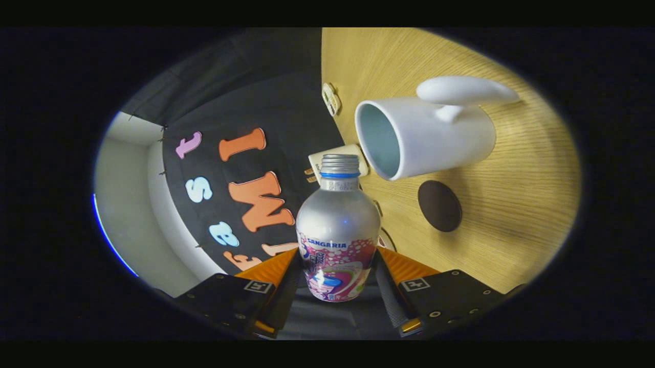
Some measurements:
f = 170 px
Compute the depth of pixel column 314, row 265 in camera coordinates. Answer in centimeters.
11.1 centimeters, roughly.
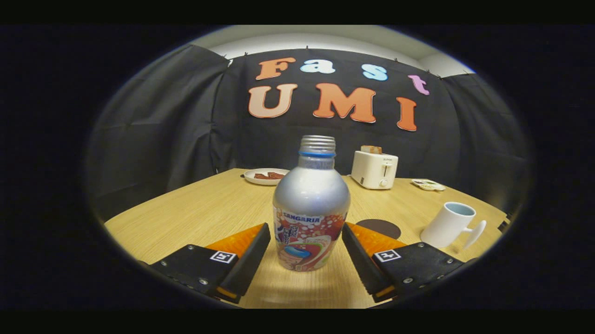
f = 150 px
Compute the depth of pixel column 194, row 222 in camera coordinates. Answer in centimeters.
22.4 centimeters, roughly.
